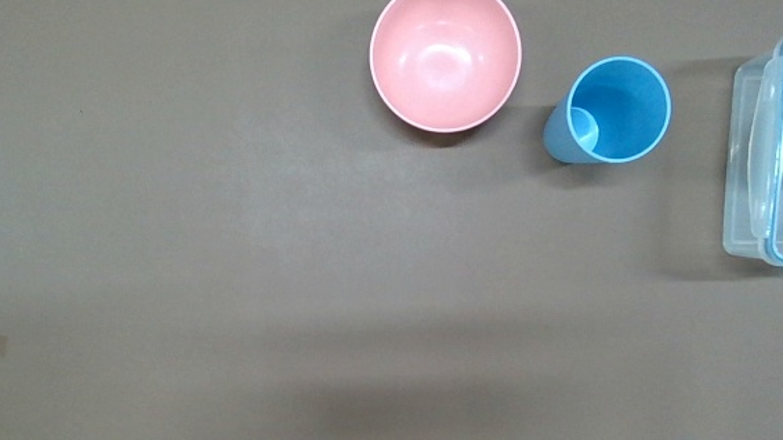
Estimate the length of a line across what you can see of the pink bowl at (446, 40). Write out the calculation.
Physical size ≈ 13.5 cm
Opposite edges: (370, 54), (521, 54)
Size in the image = 521 − 370 = 151 px
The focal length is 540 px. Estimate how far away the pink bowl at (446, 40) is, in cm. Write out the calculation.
Distance = focal length × physical size ÷ size in the image = 540 × 13.5 ÷ 151 = 48.3 cm
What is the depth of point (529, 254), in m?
0.542
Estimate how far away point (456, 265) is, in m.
0.544
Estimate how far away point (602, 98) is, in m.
0.487
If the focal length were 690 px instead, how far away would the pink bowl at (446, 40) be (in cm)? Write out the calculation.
Distance = focal length × physical size ÷ size in the image = 690 × 13.5 ÷ 151 = 61.7 cm
